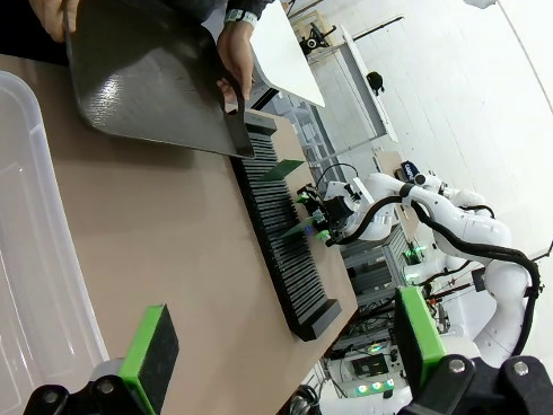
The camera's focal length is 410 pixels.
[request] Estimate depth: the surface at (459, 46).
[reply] approx. 3.075 m
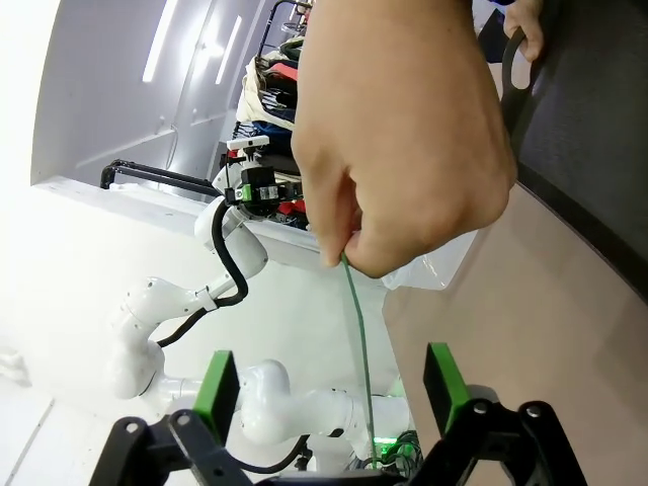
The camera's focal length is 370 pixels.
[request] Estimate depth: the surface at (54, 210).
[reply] approx. 1.664 m
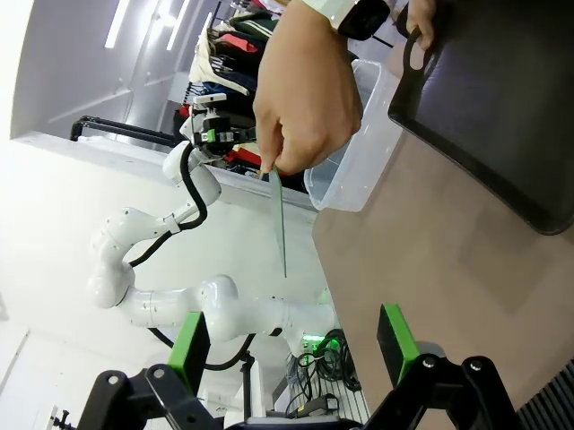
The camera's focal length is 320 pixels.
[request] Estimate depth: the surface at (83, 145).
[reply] approx. 1.813 m
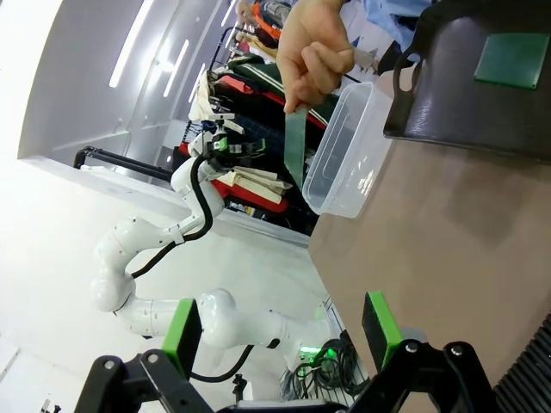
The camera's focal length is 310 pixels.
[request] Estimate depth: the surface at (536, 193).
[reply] approx. 0.278 m
